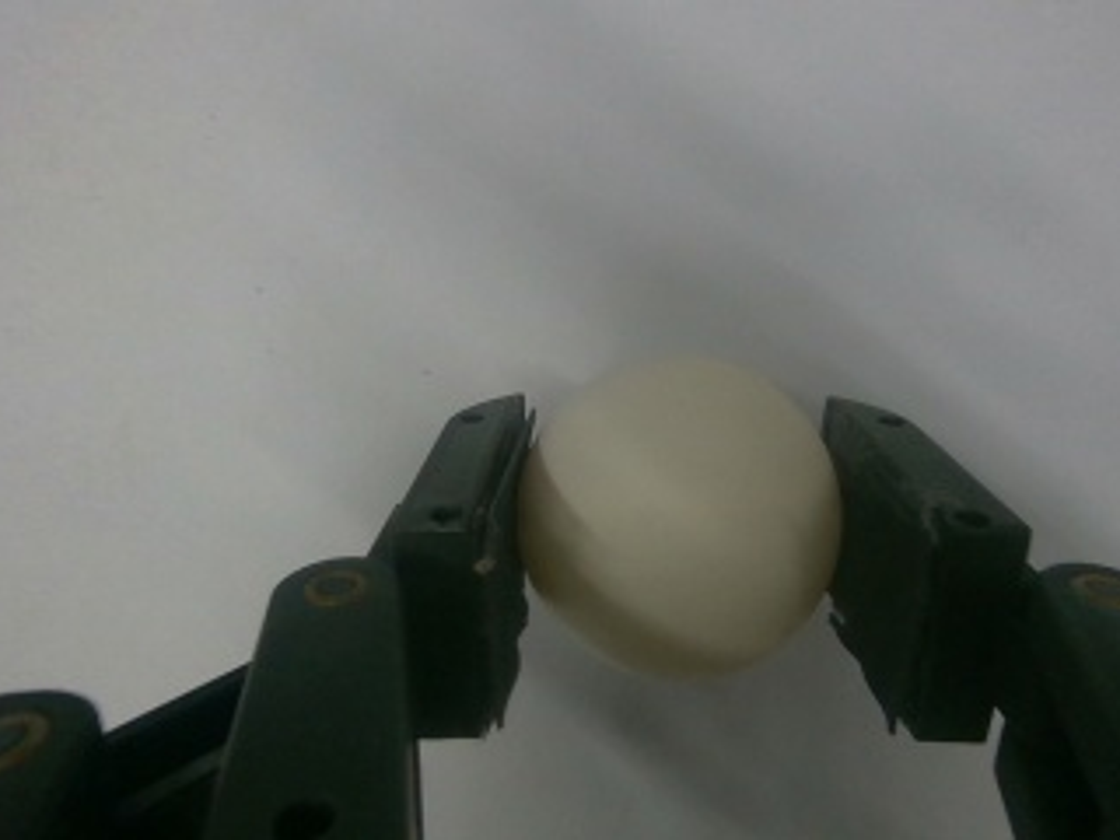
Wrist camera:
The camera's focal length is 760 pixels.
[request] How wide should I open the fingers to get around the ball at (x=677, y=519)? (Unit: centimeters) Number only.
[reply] 3.6
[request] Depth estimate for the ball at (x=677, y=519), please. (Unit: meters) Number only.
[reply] 0.082
